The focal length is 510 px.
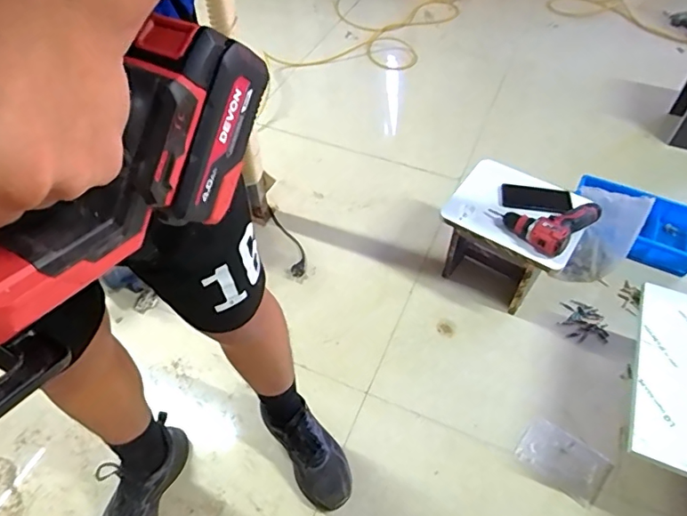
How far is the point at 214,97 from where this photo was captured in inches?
11.77

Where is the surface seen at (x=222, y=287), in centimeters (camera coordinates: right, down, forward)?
(-14.1, 3.5, 59.2)

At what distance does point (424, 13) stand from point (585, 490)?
2.067 meters

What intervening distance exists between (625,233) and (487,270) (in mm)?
353

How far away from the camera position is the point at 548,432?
1.118 meters

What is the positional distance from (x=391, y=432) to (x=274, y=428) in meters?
0.272

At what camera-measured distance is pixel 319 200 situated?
1.592 metres

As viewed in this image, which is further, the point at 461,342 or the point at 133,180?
the point at 461,342

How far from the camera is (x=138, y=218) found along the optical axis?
0.293 metres

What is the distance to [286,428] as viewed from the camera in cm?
101.5

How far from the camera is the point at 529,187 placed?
1240mm

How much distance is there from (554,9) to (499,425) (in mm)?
2121

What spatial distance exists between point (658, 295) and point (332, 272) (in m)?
0.781

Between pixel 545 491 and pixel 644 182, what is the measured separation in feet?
4.452

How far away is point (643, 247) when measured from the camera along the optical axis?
138.3 centimetres

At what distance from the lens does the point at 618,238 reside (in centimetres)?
132.0

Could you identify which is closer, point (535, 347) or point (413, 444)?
point (413, 444)

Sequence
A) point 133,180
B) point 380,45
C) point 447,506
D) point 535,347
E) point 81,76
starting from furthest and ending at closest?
point 380,45
point 535,347
point 447,506
point 133,180
point 81,76

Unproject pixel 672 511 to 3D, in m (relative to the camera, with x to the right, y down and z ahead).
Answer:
(0.671, 0.519, 1.031)

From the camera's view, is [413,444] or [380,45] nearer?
[413,444]

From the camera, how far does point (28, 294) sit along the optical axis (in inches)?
9.72

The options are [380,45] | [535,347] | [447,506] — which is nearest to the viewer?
[447,506]

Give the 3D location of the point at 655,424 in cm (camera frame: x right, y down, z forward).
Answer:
(56.8, 30.4, 92.0)
